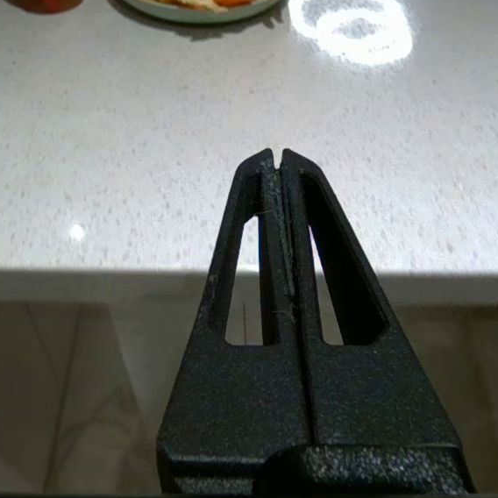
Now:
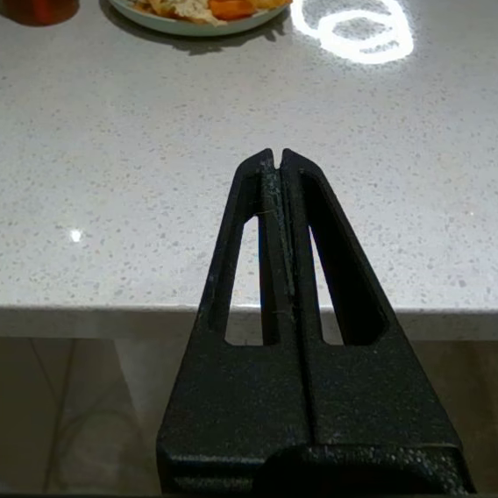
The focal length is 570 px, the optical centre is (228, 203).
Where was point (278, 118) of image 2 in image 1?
[276, 99]
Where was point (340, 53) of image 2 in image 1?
[336, 40]
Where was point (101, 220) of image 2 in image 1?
[108, 191]
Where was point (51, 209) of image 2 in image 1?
[61, 182]
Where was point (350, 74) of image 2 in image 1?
[345, 58]
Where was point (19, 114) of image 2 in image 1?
[29, 95]
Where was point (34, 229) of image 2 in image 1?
[45, 199]
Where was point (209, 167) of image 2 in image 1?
[210, 144]
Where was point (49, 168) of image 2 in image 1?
[58, 145]
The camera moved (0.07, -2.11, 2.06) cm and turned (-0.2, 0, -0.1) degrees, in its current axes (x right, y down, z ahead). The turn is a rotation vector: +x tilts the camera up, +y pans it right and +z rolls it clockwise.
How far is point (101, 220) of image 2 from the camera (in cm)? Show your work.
Same point in image 1: (108, 191)
Lens distortion: small
Corrected for the turn = (108, 191) rotated by (0.2, 0, 0.1) degrees = (108, 189)
Disparity in y = 189 − 220 = -31 px
Pixels from centre = 189 − 203 = -14 px
Depth = (focal length × move down − pixels from centre × move ahead) ÷ disparity = (570 × (-2.11) − (-14) × 2.06) ÷ (-31) = (-1202.7 − (-28.84)) ÷ (-31) = -1173.86 ÷ (-31) = 37.9 cm
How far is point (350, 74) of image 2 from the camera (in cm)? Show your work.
Same point in image 1: (345, 58)
Lens distortion: small
Corrected for the turn = (345, 58) rotated by (0.2, 0, 0.1) degrees = (345, 56)
Disparity in y = 56 − 74 = -18 px
Pixels from centre = 56 − 203 = -147 px
Depth = (focal length × move down − pixels from centre × move ahead) ÷ disparity = (570 × (-2.11) − (-147) × 2.06) ÷ (-18) = (-1202.7 − (-302.82)) ÷ (-18) = -899.88 ÷ (-18) = 50.0 cm
